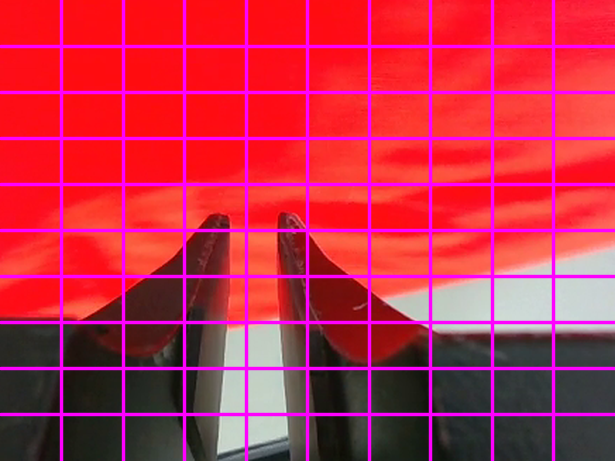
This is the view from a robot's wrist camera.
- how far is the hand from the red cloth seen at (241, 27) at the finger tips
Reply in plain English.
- The straight-line distance between the gripper tips and the red cloth seen at (241, 27) is 5.2cm.
